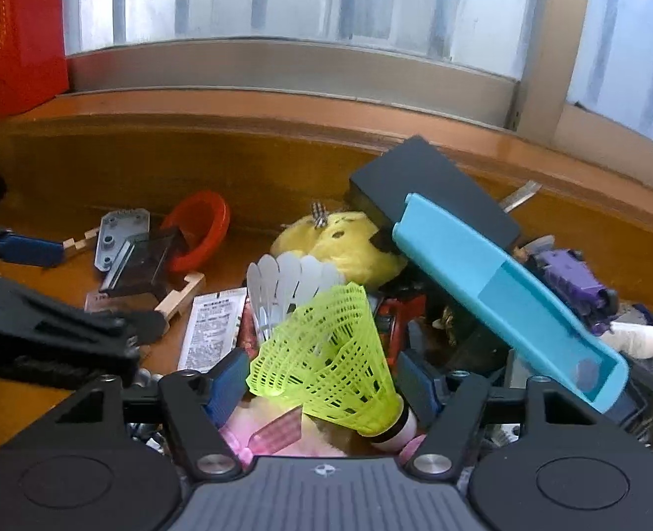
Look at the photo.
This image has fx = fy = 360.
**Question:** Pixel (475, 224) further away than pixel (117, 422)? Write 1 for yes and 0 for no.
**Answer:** 1

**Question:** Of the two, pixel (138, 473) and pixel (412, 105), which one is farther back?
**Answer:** pixel (412, 105)

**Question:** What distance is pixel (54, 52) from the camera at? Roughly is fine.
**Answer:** ~315 mm

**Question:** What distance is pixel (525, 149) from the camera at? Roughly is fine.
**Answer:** ~279 mm

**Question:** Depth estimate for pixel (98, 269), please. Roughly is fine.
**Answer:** ~248 mm

